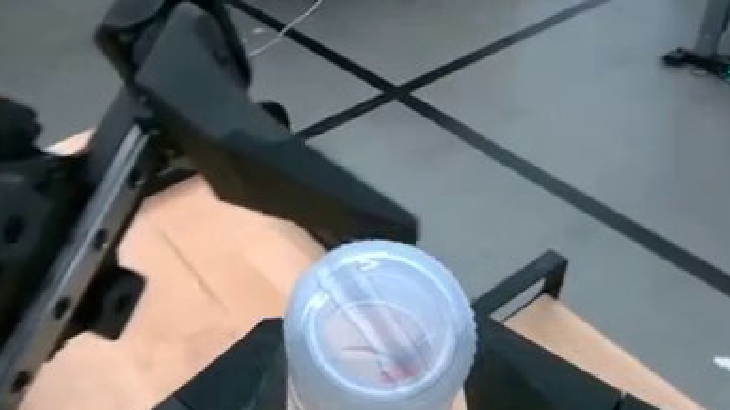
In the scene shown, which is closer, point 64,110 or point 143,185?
point 143,185

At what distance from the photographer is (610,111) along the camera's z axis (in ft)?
7.365

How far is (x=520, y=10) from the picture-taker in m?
2.897

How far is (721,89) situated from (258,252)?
7.381 ft

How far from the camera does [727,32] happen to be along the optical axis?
8.386ft

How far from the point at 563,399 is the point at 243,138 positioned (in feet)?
0.337

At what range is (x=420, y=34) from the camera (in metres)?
2.785

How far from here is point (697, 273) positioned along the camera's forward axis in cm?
166.0

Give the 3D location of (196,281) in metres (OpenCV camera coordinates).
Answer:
(-0.161, 0.073, 0.568)

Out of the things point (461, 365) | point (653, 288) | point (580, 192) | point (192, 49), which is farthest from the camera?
point (580, 192)

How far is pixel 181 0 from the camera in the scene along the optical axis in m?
0.164

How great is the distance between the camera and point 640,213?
1845 millimetres

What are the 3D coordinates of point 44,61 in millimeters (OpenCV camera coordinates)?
(-1520, -682, 2792)

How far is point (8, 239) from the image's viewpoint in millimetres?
143

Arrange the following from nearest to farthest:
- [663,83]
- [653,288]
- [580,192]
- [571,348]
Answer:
1. [571,348]
2. [653,288]
3. [580,192]
4. [663,83]

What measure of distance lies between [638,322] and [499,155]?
2.427 feet

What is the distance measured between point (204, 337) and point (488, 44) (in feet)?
7.877

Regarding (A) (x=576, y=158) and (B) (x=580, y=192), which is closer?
(B) (x=580, y=192)

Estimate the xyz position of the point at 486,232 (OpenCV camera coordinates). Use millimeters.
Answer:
(349, 82, 1820)

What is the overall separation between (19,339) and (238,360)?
0.298 ft

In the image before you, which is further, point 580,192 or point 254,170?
point 580,192

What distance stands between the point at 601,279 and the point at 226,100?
1661mm

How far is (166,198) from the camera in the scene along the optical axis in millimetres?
664
